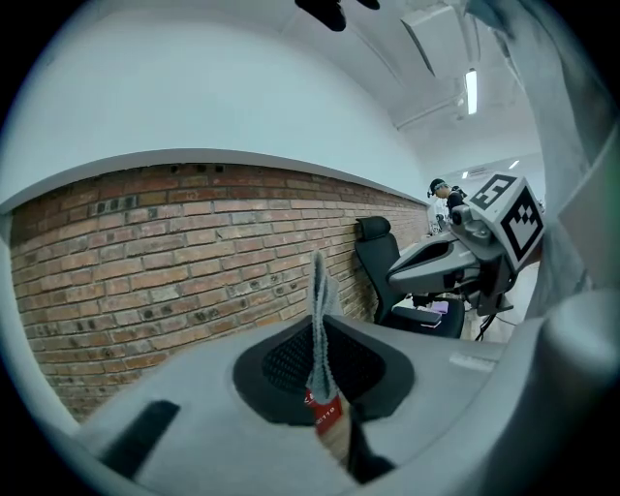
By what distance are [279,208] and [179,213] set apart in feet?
1.43

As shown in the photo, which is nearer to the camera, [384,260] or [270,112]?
[270,112]

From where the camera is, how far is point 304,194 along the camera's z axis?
2.636ft

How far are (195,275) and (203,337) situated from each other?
0.25 meters

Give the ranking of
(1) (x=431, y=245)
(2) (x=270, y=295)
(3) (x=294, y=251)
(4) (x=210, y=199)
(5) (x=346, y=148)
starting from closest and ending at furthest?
(1) (x=431, y=245) < (4) (x=210, y=199) < (2) (x=270, y=295) < (3) (x=294, y=251) < (5) (x=346, y=148)

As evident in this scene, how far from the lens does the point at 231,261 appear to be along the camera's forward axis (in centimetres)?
54.6

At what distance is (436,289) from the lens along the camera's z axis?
13.0cm

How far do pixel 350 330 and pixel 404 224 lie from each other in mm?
2150

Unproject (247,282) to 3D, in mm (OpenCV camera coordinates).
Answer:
(-276, 156, 578)

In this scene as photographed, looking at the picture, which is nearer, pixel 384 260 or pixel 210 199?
pixel 210 199

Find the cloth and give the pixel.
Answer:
[318,325]

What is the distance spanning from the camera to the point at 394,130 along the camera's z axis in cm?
187.8

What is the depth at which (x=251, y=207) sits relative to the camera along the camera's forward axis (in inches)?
24.28

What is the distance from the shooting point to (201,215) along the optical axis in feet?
1.60

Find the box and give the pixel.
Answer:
(327,414)

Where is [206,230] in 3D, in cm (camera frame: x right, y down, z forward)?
(-41.4, -6.1, 49.8)

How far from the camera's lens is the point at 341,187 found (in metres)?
1.01

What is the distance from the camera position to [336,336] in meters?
0.09

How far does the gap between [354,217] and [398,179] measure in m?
0.97
